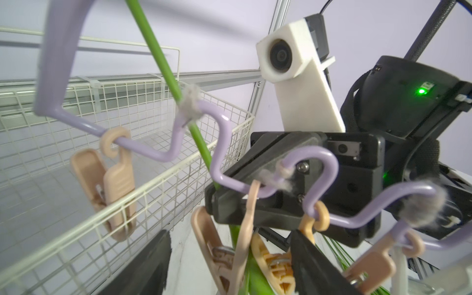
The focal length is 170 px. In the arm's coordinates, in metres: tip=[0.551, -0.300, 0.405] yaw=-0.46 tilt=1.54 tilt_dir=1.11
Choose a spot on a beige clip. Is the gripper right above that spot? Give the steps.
Beige clip: at (225, 250)
Spot straight below the gripper: (232, 238)
Gap right in the picture ≈ -0.004 m
Gap up in the picture ≈ -0.006 m
Picture right, in the arm's axes = (cos(yaw), sin(yaw)) = (cos(-0.46), sin(-0.46)) = (0.896, -0.444)
Picture up, in the arm's axes = (-sin(yaw), cos(yaw)) = (0.444, 0.896)
Move = gap right · picture right + gap up · picture up = -0.004 · (0.896, -0.444) + (-0.006) · (0.444, 0.896) = (-0.006, -0.004) m
New position = tip + move = (0.551, -0.300) + (-0.006, -0.004) = (0.545, -0.304) m
Distance to move = √((-0.006)² + (-0.004)²) = 0.007 m
Lined up (within 0.02 m)? 0.007 < 0.02, so yes
